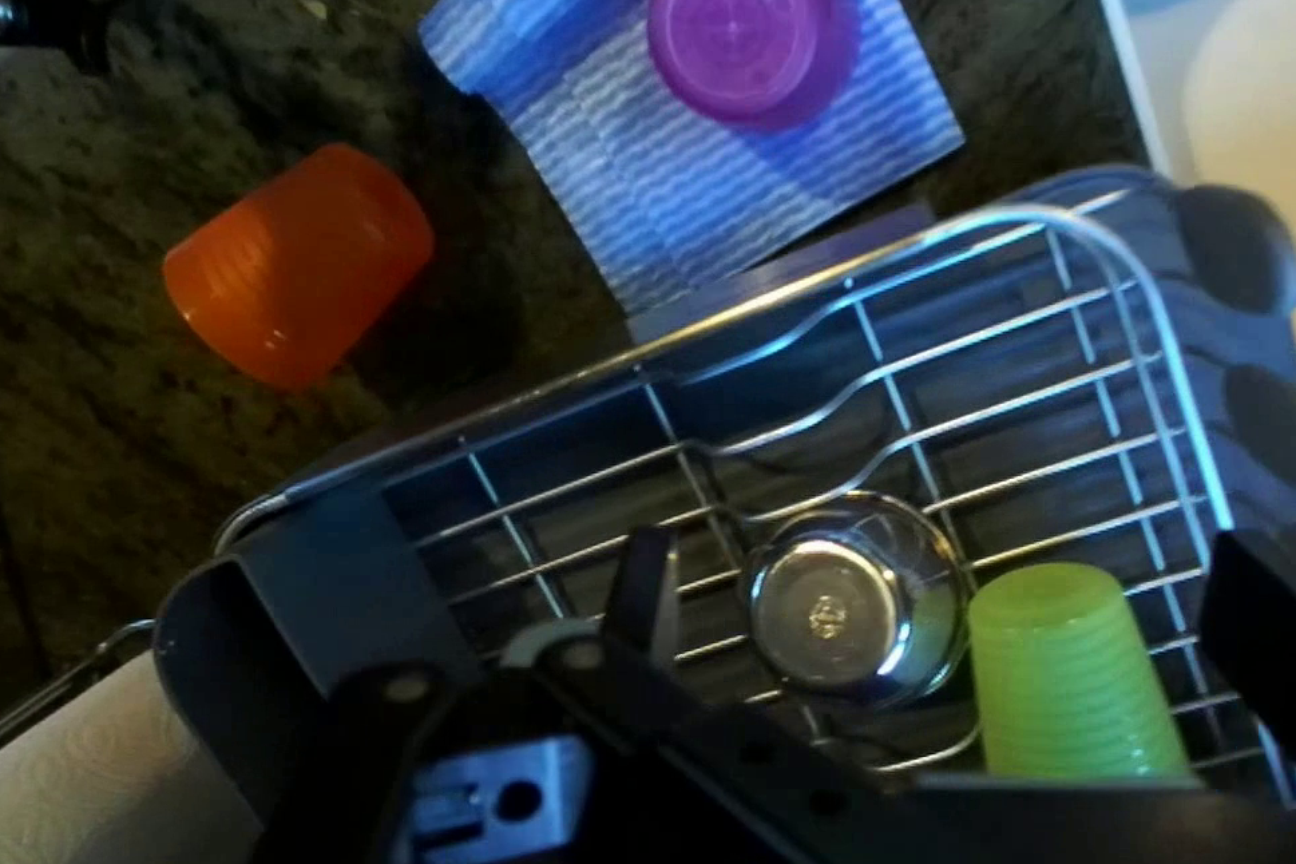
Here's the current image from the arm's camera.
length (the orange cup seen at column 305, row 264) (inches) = 4
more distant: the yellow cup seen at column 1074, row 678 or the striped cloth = striped cloth
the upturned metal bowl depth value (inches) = 13
